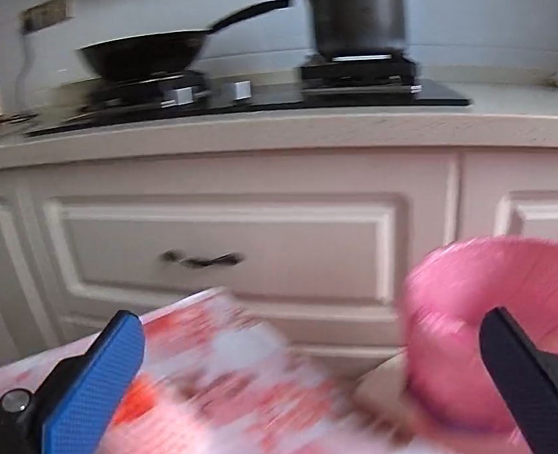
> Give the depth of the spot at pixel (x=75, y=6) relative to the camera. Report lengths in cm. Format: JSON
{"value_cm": 109}
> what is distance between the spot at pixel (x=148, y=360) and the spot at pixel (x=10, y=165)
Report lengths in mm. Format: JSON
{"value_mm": 502}
